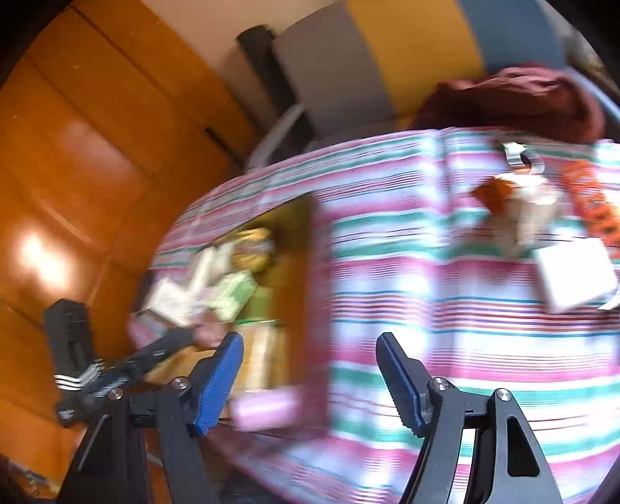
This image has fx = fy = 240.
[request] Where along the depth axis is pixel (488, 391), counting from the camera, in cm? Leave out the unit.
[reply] 12.3
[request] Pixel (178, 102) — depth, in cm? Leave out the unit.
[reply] 87.9
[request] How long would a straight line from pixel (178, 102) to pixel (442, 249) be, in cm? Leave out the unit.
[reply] 133.7
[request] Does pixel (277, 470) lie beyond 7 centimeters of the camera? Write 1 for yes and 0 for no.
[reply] 1
